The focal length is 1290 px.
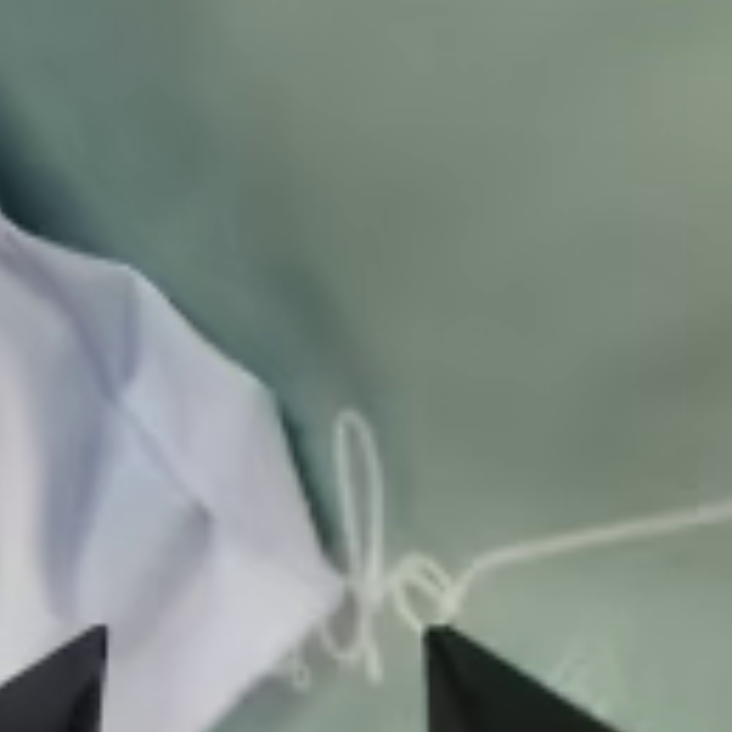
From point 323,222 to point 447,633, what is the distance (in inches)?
2.59

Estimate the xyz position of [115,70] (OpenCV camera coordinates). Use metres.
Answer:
(-0.042, -0.049, 0.213)

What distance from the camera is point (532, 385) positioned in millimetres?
193

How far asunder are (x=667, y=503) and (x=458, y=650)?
0.120 ft

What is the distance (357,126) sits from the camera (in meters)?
0.194

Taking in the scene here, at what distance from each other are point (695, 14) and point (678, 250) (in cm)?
3.0

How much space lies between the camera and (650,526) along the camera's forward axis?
19.1cm

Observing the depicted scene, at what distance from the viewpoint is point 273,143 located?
0.664 feet

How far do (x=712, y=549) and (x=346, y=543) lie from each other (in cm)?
6.3

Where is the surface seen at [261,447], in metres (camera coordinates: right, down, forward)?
(-0.018, 0.014, 0.221)

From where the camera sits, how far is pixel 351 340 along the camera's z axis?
0.207m

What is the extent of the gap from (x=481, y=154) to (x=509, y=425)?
0.135 ft

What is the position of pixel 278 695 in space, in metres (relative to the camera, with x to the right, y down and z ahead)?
(-0.017, 0.063, 0.243)

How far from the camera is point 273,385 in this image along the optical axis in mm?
219

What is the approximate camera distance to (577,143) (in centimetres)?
18.0

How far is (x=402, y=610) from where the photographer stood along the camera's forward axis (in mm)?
220

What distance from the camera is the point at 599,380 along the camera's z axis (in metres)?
0.188

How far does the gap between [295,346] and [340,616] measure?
0.167ft
